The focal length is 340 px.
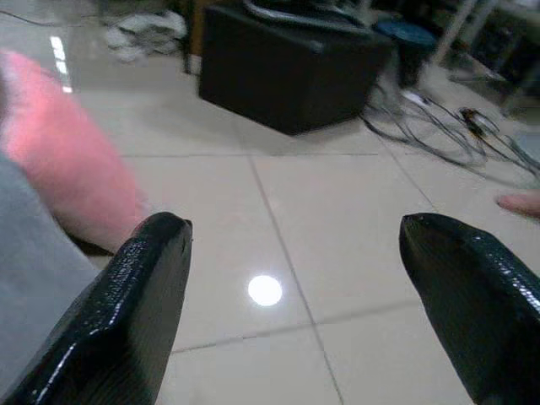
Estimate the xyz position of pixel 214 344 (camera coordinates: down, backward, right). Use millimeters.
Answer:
(263, -618, -103)

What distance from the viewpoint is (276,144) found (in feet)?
3.371

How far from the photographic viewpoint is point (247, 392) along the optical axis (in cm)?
57.5

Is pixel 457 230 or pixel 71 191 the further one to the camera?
pixel 71 191

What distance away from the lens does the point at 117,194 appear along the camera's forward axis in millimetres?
576

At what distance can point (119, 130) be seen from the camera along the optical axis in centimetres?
92.3

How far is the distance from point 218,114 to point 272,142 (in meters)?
0.200

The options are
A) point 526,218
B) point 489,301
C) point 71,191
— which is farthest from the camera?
point 526,218

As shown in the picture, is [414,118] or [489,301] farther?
[414,118]

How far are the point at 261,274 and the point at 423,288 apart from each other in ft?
2.174

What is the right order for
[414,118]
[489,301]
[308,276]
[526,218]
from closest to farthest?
1. [489,301]
2. [308,276]
3. [526,218]
4. [414,118]

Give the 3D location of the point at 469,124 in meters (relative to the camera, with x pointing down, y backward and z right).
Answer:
(-0.308, -1.384, 0.807)

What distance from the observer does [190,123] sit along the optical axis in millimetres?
1010

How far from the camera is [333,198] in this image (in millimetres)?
922

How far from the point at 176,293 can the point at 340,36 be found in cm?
101.6

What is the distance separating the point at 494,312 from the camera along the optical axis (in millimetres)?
63

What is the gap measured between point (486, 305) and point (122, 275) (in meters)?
0.070

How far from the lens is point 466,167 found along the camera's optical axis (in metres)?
1.166

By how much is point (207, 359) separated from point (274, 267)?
23.6cm

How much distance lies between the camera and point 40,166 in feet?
1.433

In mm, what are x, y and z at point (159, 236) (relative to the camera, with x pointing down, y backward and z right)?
(8, -76, -25)

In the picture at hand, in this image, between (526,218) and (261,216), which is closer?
(261,216)

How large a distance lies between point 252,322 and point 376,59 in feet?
2.823
